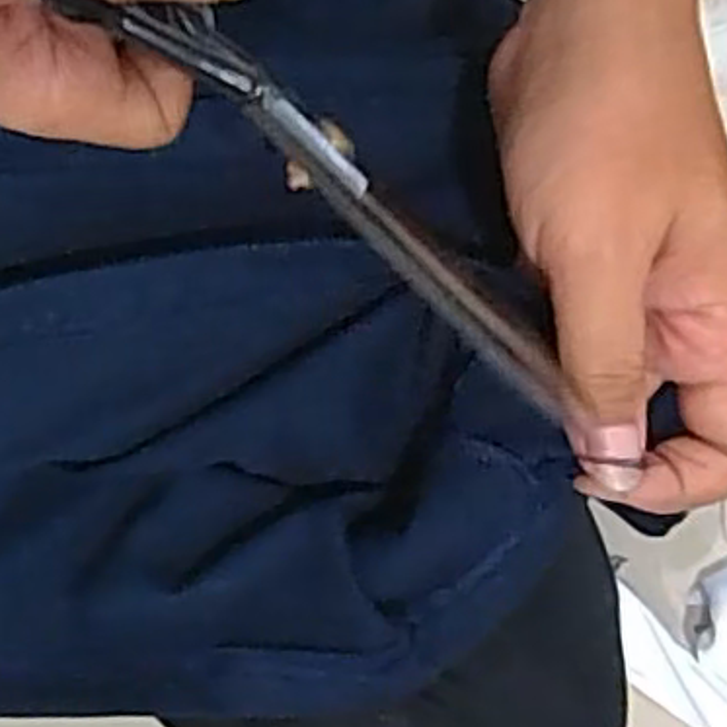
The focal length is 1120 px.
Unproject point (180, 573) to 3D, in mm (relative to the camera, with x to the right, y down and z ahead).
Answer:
(-65, 74, 388)

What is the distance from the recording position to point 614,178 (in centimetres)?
30.5

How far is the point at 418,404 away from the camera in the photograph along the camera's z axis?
0.369m

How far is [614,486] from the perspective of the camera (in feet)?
1.079

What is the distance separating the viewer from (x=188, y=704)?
0.413 m

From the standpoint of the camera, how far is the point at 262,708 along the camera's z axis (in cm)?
39.9

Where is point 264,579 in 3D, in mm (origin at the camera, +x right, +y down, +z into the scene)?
(-35, 74, 380)

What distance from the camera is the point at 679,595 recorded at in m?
0.587

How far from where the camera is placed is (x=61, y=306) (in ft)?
1.082

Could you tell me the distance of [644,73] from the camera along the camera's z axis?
1.010 ft

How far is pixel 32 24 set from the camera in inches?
10.70

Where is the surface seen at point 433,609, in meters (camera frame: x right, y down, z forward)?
(0.021, 0.080, 0.374)
